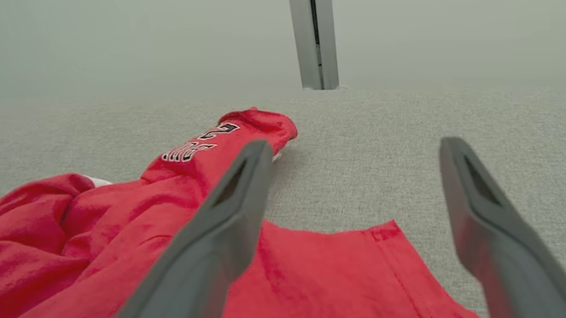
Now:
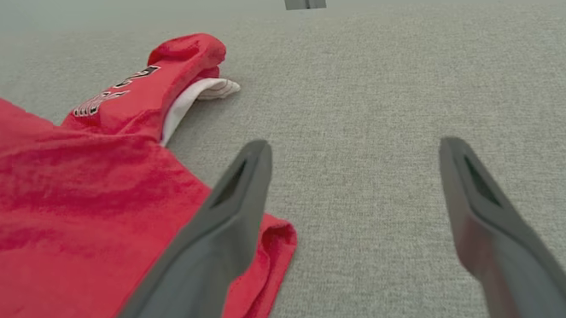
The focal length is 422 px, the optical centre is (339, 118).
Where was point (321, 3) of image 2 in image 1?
[334, 80]
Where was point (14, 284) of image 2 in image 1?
out of view
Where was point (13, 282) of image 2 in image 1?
out of view
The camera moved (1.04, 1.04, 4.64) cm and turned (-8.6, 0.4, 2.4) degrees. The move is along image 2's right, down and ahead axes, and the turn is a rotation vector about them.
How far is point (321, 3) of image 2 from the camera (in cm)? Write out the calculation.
Match in image 1: (334, 80)
Lens distortion: small
With the camera's turn undone = (334, 80) rotated by (8.6, -0.4, -2.4) degrees = (328, 15)
Parallax in y = 15 - 3 = 12 px
Pixels from centre = 15 - 118 = -103 px
Depth = (focal length * move down - pixels from centre * move ahead) / parallax = (422 * 1.04 - (-103) * 4.64) / 12 = (438.88 - (-477.92)) / 12 = 916.8 / 12 = 76.4 cm
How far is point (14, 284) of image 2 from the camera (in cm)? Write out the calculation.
Match in image 1: out of view, so can't triangulate
Estimated depth ≈ 16.6 cm
